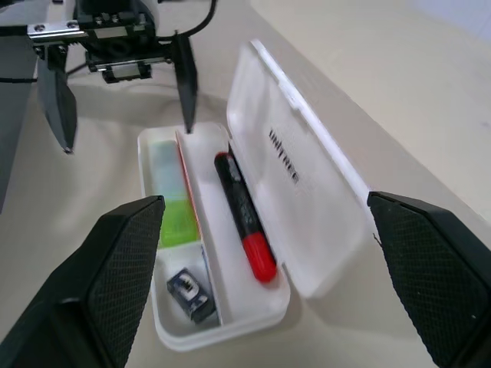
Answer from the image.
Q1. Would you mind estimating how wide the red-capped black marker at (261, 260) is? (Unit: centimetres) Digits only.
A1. 1.8

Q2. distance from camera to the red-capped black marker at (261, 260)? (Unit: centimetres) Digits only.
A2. 20.6

